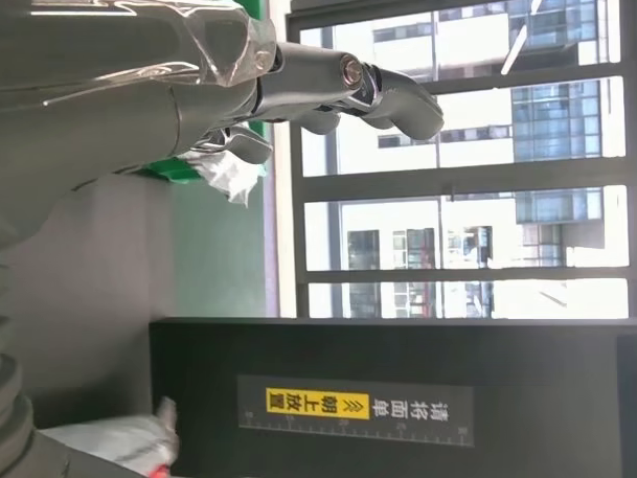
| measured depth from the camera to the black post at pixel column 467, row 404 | 34.6 cm |
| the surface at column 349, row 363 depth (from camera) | 37.5 cm |
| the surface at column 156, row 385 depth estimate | 44.0 cm |
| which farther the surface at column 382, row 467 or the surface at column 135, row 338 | The surface at column 135, row 338 |
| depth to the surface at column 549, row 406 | 33.0 cm |
